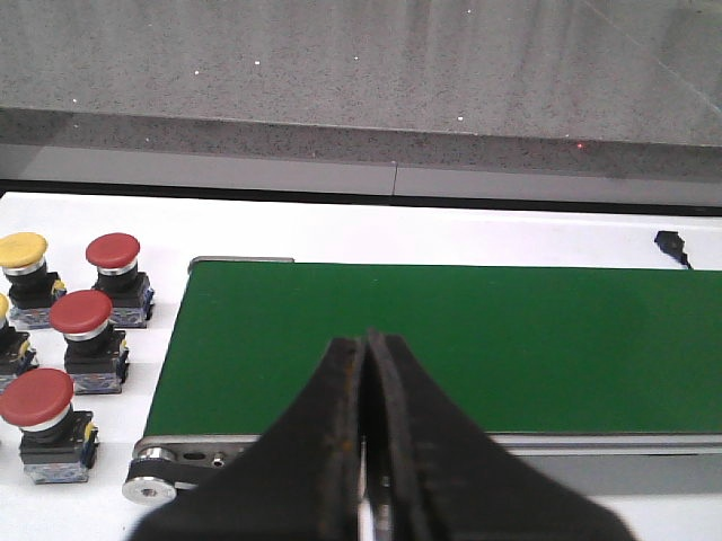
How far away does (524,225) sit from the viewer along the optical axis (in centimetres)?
61.1

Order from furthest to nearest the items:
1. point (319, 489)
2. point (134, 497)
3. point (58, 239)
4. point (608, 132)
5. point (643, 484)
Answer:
1. point (608, 132)
2. point (58, 239)
3. point (643, 484)
4. point (134, 497)
5. point (319, 489)

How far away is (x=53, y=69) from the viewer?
60.7cm

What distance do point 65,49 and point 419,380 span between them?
71.2cm

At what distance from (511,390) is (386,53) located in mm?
518

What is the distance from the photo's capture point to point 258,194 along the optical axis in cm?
61.4

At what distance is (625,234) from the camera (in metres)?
0.611

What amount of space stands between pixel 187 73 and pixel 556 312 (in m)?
0.471

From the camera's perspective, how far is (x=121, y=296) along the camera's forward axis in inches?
17.12

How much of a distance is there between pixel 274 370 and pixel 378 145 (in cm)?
29.7

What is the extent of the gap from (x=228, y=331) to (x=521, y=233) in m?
0.354

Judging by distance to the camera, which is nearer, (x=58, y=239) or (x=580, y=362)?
(x=580, y=362)

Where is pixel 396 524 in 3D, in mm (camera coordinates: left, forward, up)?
(-4, 71, -36)

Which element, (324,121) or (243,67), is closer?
(324,121)

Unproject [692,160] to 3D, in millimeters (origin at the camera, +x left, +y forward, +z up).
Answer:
(-352, 595, 91)

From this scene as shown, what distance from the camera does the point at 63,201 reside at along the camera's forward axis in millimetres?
585

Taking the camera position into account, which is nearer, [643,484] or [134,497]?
[134,497]

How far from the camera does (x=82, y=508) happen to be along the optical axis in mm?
344

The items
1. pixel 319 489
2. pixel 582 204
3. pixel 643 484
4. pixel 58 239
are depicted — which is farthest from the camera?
pixel 582 204

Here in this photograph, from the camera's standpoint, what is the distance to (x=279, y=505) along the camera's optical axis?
58 mm

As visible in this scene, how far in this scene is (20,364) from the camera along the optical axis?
390mm

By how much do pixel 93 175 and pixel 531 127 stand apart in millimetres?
468

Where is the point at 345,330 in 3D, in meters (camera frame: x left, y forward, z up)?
(0.011, 0.381, -0.059)
